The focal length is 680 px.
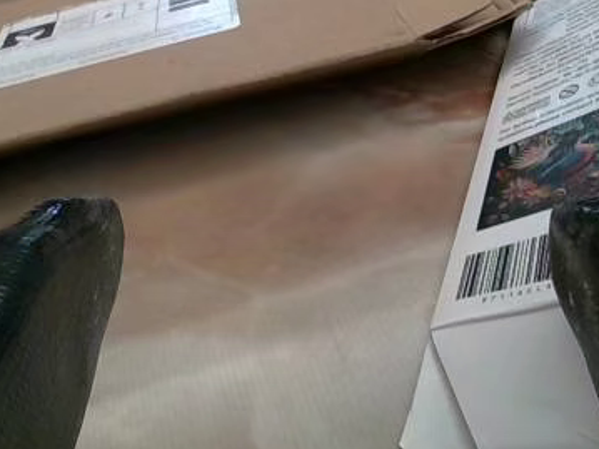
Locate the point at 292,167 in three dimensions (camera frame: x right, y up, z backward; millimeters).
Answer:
(-2, 16, -190)

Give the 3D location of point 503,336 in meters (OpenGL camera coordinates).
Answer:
(0.039, -0.021, -0.131)

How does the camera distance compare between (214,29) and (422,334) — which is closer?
(422,334)

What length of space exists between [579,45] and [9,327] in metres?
0.159

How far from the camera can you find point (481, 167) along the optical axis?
168mm

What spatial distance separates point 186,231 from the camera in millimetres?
178

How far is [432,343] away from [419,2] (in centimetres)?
12.8

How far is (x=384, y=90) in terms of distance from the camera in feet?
0.685

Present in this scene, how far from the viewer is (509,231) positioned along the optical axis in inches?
5.69

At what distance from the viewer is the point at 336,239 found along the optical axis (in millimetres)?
164

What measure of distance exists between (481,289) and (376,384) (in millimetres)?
29

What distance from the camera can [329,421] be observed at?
0.128 metres

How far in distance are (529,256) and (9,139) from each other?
0.154 meters

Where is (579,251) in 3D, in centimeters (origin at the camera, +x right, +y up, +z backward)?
(3.9, -0.4, -9.5)

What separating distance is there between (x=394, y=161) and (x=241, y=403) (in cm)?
7.9

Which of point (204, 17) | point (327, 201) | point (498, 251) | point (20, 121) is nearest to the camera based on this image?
point (498, 251)

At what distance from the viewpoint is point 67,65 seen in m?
0.241

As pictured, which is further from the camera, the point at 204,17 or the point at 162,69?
the point at 204,17

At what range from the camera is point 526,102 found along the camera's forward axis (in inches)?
6.87

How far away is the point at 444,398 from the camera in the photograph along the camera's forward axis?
0.412ft

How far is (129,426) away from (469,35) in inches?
6.35

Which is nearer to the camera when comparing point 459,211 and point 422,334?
point 422,334

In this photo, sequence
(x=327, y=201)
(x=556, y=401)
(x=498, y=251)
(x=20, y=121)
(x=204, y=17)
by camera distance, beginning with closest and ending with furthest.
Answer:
(x=556, y=401), (x=498, y=251), (x=327, y=201), (x=20, y=121), (x=204, y=17)
